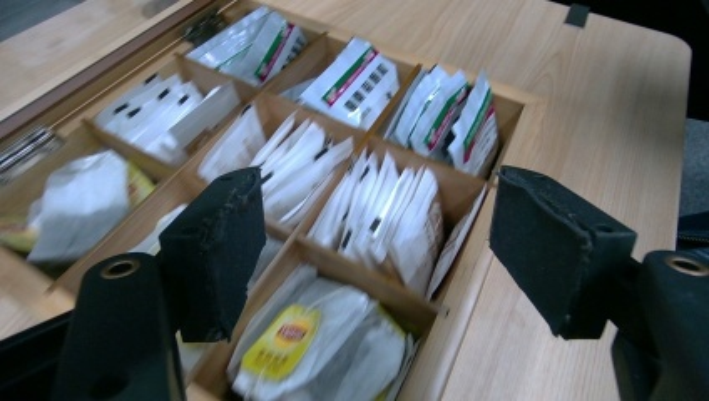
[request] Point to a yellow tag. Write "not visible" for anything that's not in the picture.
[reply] (293, 333)
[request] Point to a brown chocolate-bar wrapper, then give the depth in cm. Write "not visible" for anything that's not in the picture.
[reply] not visible
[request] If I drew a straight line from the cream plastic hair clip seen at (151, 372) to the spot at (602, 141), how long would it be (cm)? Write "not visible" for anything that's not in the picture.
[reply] not visible
